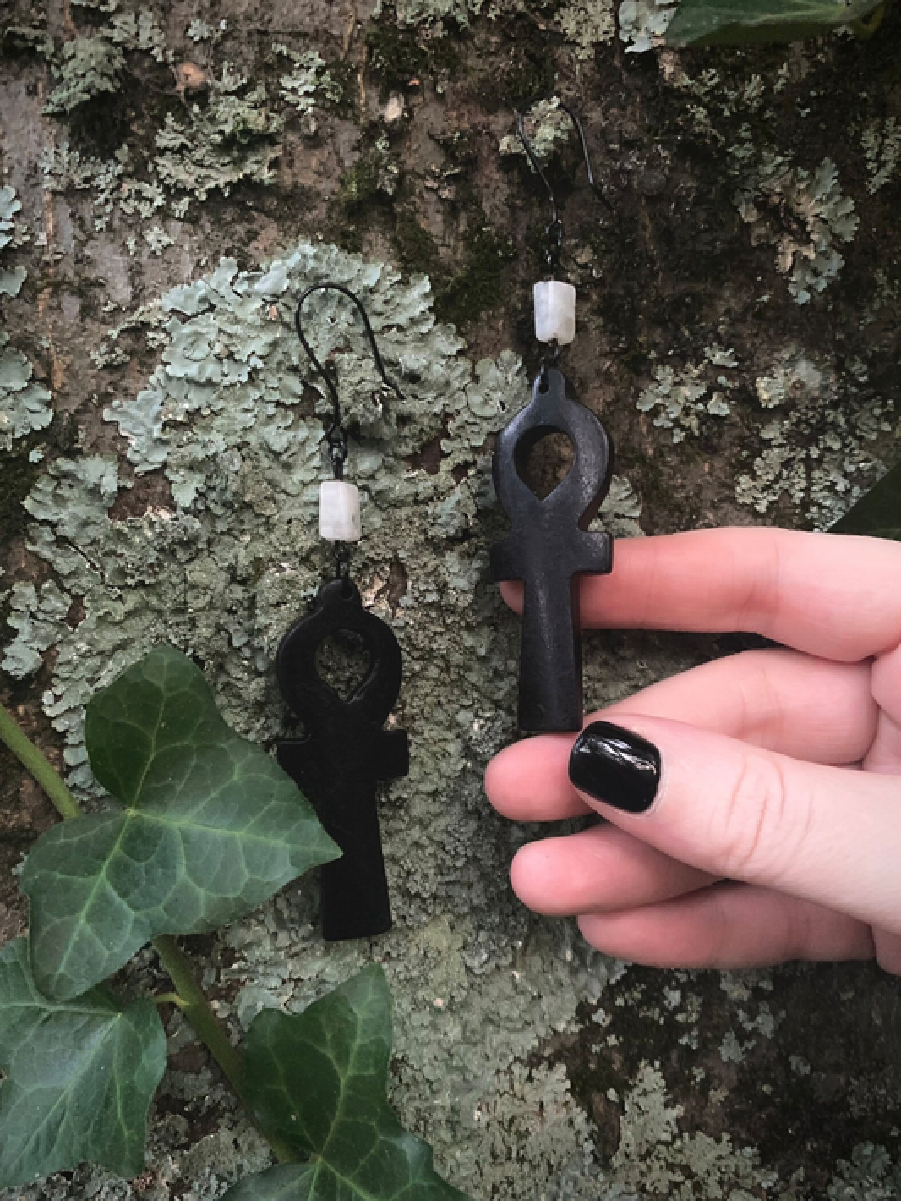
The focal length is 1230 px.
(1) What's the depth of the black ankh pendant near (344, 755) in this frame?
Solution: ~19.7 centimeters.
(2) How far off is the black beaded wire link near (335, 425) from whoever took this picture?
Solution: ~19.9 centimeters.
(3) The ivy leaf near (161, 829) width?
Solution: ~4.6 centimeters.
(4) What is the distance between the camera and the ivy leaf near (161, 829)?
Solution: ~17.8 centimeters.
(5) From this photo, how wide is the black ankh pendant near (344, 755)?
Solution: ~2.1 centimeters.
